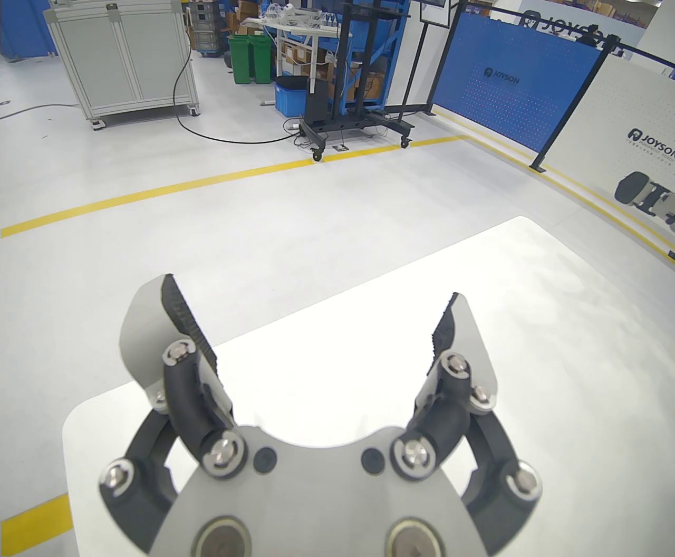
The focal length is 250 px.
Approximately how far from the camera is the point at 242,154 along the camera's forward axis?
1960mm

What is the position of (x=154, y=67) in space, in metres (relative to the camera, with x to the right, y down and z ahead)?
(-1.372, -1.757, 1.912)

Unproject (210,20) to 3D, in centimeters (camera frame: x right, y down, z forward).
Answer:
(-172.6, -400.5, 355.0)

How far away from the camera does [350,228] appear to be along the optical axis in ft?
4.992

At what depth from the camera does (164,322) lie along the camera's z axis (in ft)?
0.289

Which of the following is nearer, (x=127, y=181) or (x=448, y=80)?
(x=127, y=181)

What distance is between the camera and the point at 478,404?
7.7 centimetres

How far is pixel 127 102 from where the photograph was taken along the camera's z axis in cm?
193.6

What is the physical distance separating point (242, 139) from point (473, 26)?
9.217 feet

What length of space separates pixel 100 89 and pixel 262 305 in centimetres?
224.3

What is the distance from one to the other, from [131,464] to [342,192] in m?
1.839

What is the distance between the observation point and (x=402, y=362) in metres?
0.358

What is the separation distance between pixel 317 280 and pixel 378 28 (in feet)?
8.277

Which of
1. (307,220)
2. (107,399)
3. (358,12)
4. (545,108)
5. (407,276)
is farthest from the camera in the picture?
(545,108)

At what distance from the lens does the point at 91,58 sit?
5.300 ft

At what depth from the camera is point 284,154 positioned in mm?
2038

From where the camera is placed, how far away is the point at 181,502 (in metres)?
0.050

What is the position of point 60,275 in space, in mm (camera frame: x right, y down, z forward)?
(-1163, -32, 1050)

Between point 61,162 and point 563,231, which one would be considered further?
point 563,231

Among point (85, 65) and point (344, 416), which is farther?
point (85, 65)

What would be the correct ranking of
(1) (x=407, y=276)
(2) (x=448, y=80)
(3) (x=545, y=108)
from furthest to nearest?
1. (2) (x=448, y=80)
2. (3) (x=545, y=108)
3. (1) (x=407, y=276)

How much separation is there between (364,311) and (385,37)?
3.098m

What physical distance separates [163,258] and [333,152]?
65.09 inches
